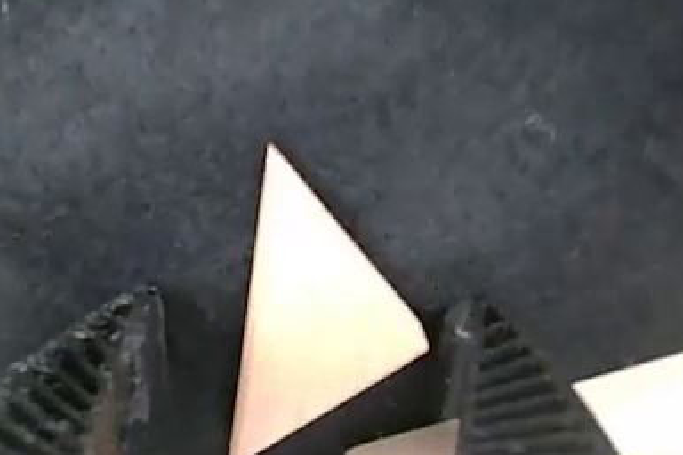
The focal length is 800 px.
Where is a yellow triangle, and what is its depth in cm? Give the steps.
Position in the image: (329, 329)
Opposite edges: (248, 305), (420, 325)
Size in pixels = sqrt((420 - 248)**2 + (325 - 305)**2) = 173 px
Real size ~ 2.6 cm
Distance = focal length * real size / size in pixels = 800 * 2.6 / 173 = 12.0 cm
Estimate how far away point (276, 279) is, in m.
0.117
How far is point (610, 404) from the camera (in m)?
0.121
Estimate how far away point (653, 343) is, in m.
0.120
